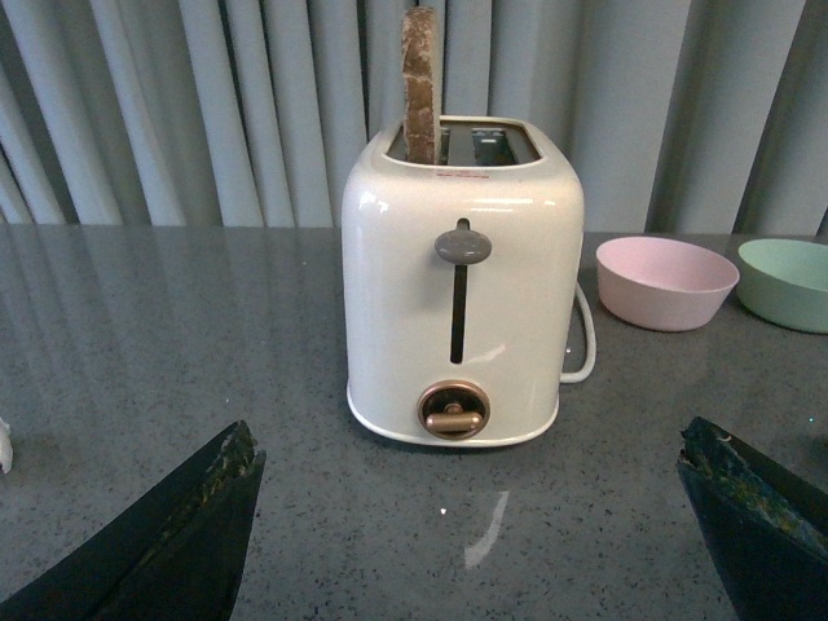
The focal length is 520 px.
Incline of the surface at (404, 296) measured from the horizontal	87 deg
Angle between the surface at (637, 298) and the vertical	19 deg
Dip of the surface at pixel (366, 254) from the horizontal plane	85 deg
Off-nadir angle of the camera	62 deg
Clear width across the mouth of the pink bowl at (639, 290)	115 mm
